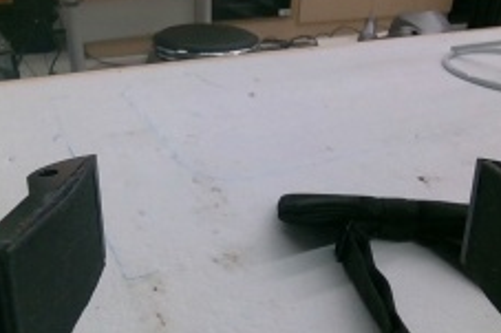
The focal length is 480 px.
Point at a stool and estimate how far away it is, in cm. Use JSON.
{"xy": [195, 40], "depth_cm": 134.1}
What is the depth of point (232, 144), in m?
0.296
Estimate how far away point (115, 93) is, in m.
0.369
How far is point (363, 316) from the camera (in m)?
0.176
